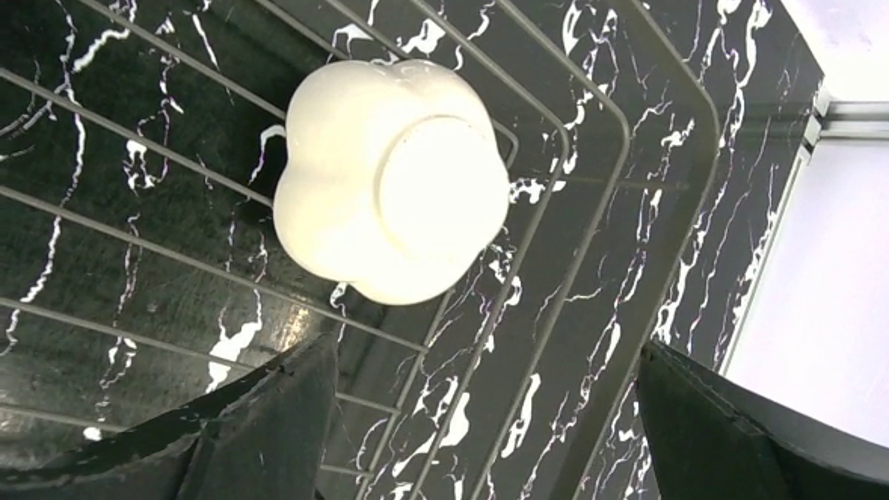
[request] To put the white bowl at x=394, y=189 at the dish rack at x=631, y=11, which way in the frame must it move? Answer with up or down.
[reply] up
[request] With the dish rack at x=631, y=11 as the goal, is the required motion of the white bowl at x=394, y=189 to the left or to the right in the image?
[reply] right
